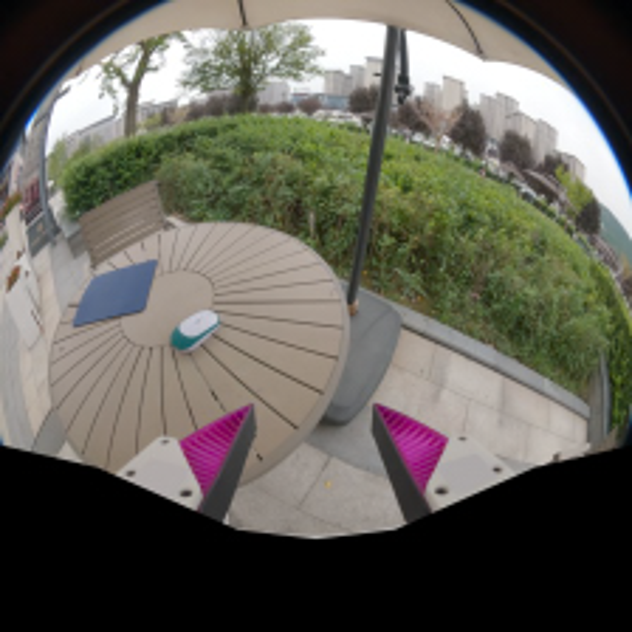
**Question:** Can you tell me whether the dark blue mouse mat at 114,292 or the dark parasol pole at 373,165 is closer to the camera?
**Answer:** dark blue mouse mat

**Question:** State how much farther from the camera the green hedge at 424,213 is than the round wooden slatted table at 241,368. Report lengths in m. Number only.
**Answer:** 0.940

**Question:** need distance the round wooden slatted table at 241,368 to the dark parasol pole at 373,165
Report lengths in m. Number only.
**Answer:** 0.809

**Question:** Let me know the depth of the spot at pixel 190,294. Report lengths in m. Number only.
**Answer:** 0.493

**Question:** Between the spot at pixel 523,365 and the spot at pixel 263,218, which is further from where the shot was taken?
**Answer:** spot at pixel 263,218

